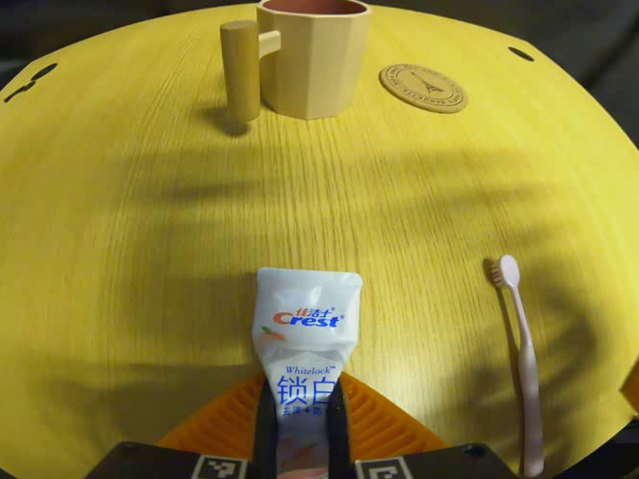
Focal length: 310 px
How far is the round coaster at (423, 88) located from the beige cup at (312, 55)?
14.6 centimeters
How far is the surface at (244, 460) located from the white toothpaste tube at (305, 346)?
6.4 centimeters
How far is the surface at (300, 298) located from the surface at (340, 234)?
6.4 centimeters
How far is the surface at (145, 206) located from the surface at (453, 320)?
21.1 centimeters
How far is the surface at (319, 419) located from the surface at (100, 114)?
32.9 centimeters
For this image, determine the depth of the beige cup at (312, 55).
16.4 centimeters
